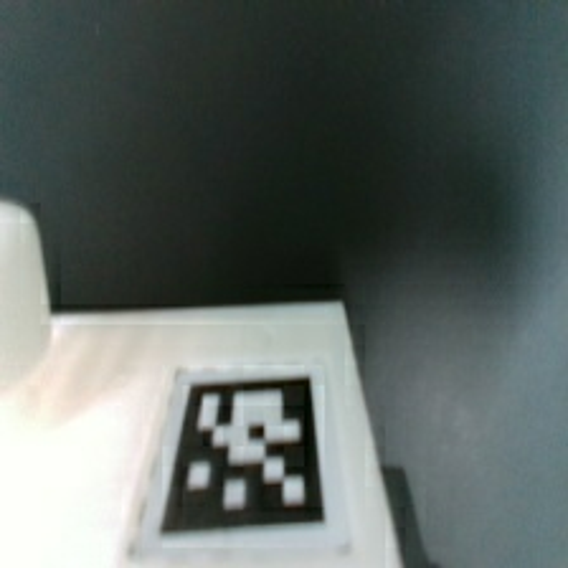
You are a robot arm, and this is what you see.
Range to pixel (26, 95) (centimeters)? Digits only.
=> 8.2
Quick one: depth of pixel (173, 150) (centimeters)? Digits only.
=> 8.5
please estimate depth for pixel (148, 51)
Report lengths in centimeters. Digits only.
=> 8.1
